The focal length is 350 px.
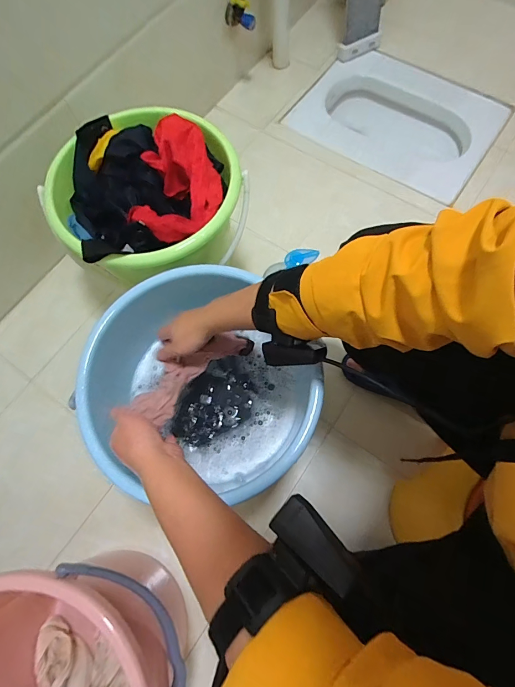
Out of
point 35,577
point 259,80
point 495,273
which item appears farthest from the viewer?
point 259,80

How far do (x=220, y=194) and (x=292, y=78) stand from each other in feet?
2.37

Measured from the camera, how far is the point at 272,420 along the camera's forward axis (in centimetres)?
56.2

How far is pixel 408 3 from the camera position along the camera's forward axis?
3.527 ft

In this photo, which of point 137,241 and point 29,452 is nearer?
point 137,241

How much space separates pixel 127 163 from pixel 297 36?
2.625 ft

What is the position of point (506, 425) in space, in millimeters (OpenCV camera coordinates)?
(255, 84, 358)

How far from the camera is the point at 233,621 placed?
0.759 feet

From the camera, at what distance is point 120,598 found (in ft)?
1.54

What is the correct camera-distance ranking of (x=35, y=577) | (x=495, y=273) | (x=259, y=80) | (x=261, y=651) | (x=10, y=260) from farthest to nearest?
(x=259, y=80) > (x=10, y=260) > (x=35, y=577) > (x=261, y=651) > (x=495, y=273)

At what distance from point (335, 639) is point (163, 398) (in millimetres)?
313

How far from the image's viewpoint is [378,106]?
1.07 meters

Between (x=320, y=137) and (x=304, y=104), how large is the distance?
127mm

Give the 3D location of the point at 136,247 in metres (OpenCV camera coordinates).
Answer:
(-0.197, -0.155, 0.569)

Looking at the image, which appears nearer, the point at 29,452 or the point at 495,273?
the point at 495,273

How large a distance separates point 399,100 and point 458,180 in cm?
31.4

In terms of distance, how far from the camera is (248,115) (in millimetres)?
980

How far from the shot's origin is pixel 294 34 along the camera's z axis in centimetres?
101.8

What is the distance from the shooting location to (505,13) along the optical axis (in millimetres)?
1038

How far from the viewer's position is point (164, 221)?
545mm

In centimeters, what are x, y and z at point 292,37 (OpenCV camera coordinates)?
(10.2, -89.1, 101.9)

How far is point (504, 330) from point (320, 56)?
3.915ft

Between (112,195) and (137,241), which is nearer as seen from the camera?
(137,241)
